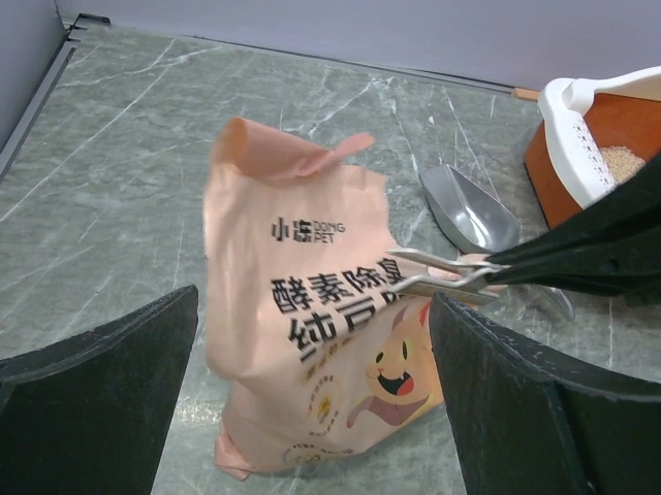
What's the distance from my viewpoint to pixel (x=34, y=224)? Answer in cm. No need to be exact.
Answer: About 40 centimeters
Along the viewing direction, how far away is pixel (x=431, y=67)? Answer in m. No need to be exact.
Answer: About 0.68 meters
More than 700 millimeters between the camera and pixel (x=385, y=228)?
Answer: Nope
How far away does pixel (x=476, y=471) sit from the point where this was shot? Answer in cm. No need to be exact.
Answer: About 10 centimeters
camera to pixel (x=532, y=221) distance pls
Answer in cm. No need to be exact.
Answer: About 54 centimeters
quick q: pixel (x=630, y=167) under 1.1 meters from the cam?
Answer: Yep
